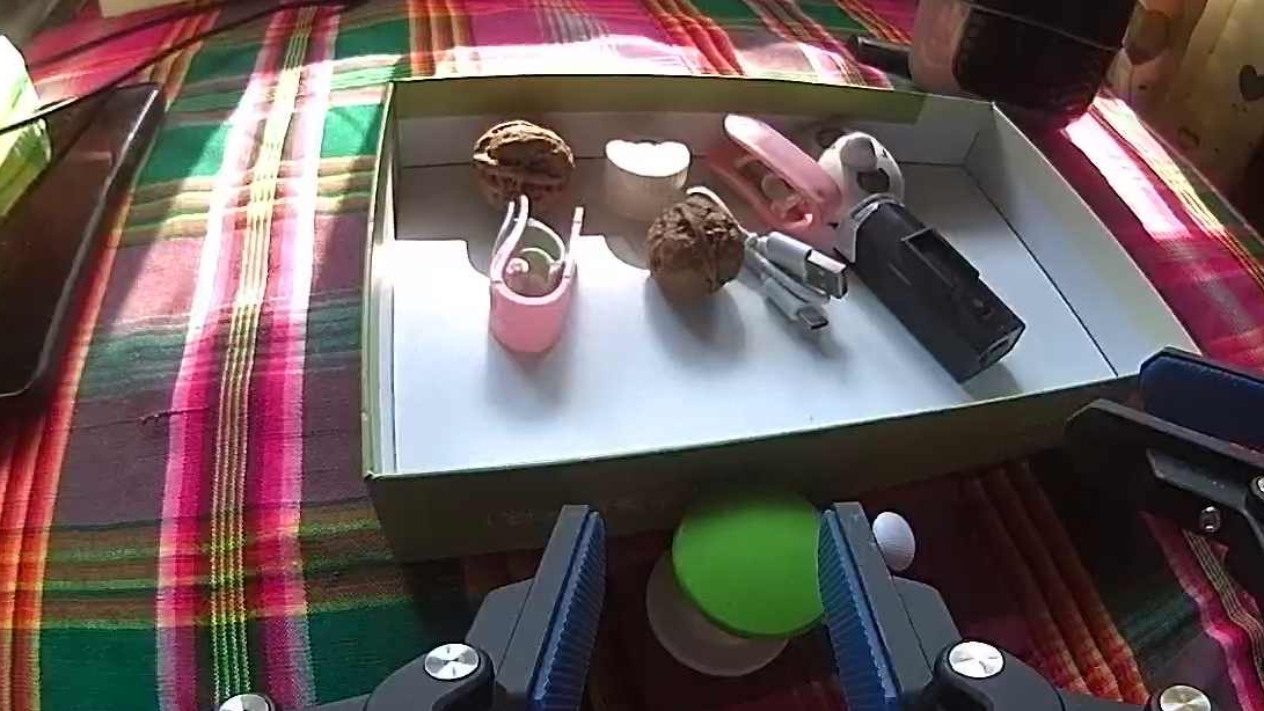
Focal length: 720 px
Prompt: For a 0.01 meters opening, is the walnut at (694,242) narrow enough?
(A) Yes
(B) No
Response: B

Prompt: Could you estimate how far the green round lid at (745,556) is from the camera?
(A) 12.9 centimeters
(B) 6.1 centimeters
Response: A

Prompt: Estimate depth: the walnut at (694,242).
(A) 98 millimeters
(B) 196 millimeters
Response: B

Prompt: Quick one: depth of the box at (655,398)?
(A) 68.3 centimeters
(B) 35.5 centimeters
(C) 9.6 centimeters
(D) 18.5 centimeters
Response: D

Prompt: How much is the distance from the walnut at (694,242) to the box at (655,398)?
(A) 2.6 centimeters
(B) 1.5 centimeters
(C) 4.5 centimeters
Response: C

